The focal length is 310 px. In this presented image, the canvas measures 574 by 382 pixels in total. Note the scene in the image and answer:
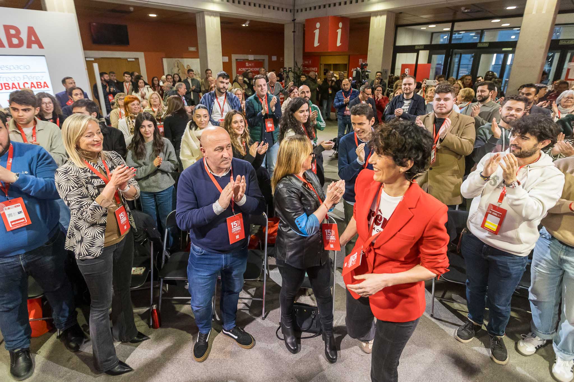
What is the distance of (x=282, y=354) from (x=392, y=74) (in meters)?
12.6

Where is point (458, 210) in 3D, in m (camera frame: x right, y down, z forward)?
(1.69, 0.19, 3.06)

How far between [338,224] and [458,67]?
423 inches

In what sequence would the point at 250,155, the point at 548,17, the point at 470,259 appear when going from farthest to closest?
the point at 548,17 → the point at 250,155 → the point at 470,259

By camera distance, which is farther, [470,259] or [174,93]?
[174,93]

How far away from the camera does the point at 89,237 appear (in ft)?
6.06

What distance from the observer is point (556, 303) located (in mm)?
2271

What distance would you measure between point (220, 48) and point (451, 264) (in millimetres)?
10761

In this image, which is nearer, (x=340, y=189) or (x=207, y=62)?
(x=340, y=189)

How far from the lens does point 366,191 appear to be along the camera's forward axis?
1.73 meters

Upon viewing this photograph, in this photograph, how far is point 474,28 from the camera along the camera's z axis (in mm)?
11336

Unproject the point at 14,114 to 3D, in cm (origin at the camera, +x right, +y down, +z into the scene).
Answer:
(-257, -72, 293)

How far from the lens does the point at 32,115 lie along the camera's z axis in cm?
302

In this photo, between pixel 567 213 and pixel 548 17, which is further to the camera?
pixel 548 17

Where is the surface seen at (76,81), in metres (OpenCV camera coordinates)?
(-4.59, -2.39, 6.77)

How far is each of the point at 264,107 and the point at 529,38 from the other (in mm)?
7100

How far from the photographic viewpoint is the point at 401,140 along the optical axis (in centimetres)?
143

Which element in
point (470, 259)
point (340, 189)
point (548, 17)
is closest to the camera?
point (340, 189)

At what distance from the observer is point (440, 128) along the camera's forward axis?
2.99m

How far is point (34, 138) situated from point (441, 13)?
13.1m

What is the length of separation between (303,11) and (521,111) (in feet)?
38.7

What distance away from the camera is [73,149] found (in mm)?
1844

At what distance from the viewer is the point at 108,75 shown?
32.6ft
